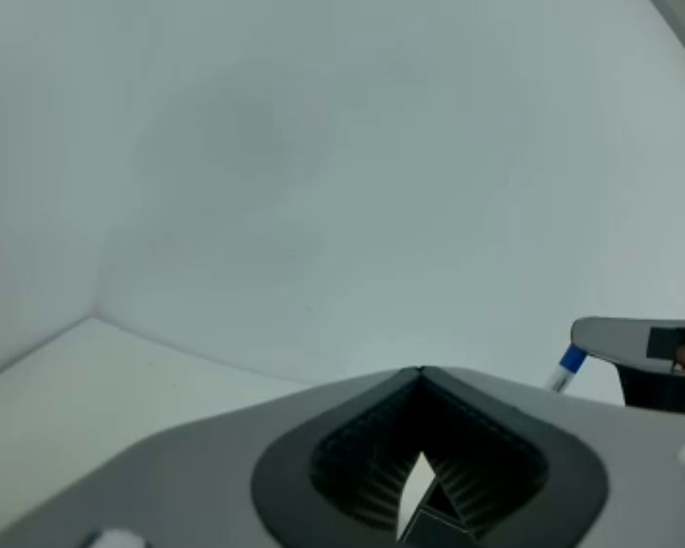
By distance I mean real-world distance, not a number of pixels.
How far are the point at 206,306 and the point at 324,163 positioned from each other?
13.93 inches

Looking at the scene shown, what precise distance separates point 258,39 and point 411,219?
1.585 ft

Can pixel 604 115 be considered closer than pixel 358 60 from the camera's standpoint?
No

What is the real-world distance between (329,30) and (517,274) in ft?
2.336

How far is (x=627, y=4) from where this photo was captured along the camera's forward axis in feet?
1.617

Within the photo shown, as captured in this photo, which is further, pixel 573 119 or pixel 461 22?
pixel 573 119

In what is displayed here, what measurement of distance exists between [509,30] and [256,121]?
671mm

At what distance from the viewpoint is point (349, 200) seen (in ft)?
1.849

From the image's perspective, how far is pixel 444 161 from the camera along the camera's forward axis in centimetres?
56.6

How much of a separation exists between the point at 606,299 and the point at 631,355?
0.887 meters

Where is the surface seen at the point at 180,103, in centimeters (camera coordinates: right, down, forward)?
(-32.5, -30.5, 49.7)

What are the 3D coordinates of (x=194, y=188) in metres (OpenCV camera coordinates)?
(-0.281, -0.149, 0.531)

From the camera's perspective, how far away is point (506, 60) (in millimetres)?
528

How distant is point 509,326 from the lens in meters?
0.664

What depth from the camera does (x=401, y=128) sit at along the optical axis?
544 millimetres

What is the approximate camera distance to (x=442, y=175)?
571mm

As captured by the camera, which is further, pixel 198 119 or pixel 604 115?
pixel 604 115

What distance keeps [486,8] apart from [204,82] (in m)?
0.688

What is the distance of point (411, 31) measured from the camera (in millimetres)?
500

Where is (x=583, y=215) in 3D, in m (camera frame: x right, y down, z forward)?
(0.677, -0.153, 0.633)

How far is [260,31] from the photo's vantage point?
0.479m
